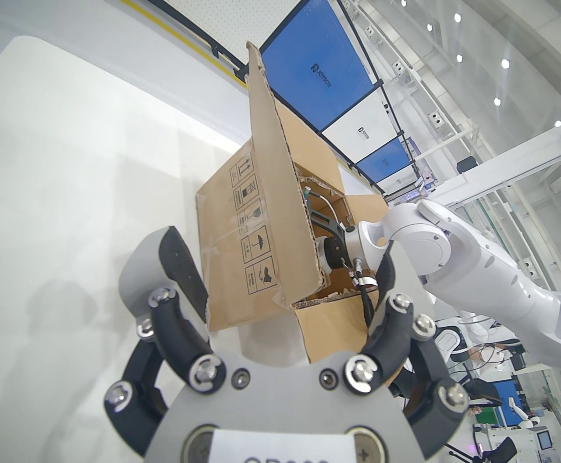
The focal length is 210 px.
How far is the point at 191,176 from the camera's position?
0.39 metres

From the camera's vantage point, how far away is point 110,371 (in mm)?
203

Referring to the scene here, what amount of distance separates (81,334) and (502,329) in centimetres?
206.6

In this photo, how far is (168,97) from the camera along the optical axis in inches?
50.36

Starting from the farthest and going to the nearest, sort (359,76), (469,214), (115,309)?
(469,214) > (359,76) > (115,309)

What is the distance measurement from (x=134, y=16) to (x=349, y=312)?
2.21 meters

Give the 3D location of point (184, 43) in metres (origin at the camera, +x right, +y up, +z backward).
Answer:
(-0.845, 1.561, -1.634)

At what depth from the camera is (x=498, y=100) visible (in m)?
5.20

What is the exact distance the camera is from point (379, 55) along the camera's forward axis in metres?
5.06

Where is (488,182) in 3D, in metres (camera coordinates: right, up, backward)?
(5.133, 1.258, -5.024)

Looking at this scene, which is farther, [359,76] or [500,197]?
[500,197]

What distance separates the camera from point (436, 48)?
5557 mm

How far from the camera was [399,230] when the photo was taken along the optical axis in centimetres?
28.7

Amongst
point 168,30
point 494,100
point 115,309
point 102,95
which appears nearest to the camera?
point 115,309

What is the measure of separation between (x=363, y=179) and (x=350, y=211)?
14.948 feet

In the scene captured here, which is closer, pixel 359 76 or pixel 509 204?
pixel 359 76

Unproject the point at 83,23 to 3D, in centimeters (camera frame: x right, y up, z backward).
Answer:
(-110.7, 113.5, -98.2)

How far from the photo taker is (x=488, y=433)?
10.342 ft

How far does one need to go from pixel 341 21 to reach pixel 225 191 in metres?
2.58

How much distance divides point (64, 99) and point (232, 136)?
148.6cm

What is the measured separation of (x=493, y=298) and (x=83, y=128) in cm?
61.2

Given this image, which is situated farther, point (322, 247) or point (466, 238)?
point (322, 247)

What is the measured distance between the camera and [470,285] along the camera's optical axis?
27.0 cm
